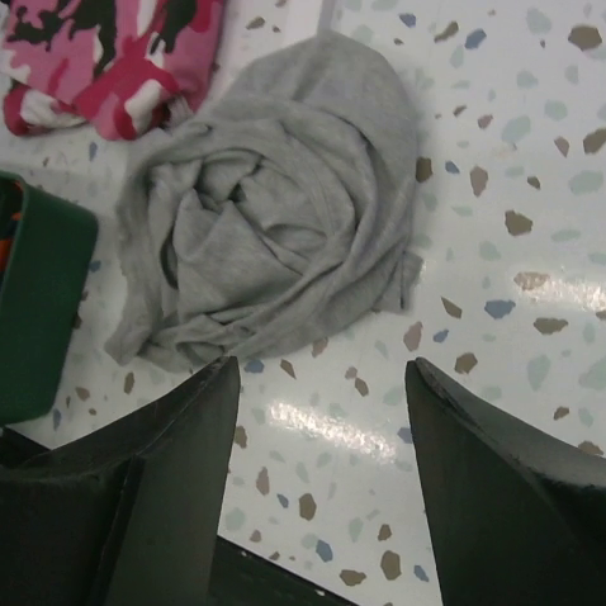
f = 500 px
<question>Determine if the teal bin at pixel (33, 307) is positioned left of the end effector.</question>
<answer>yes</answer>
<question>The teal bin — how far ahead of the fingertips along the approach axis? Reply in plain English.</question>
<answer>About 20.3 centimeters.</answer>
